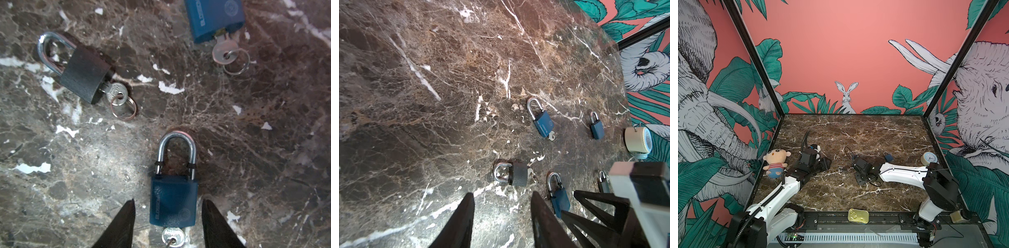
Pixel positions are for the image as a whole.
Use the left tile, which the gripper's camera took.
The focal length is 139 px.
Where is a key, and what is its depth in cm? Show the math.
Location: (173, 236)
Endpoints: (161, 237), (185, 238)
Apparent span = √((185 − 161)² + (238 − 237)²) = 24 px
Real span ≈ 2.0 cm
Distance from the camera = focal length × real span ÷ apparent span = 139 × 2.0 ÷ 24 = 11.6 cm
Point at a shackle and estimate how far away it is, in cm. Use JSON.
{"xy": [177, 133], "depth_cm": 11.3}
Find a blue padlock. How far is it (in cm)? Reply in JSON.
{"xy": [173, 197], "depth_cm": 10.7}
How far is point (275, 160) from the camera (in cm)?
11.8
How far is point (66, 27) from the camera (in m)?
0.111
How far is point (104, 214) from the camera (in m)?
0.124
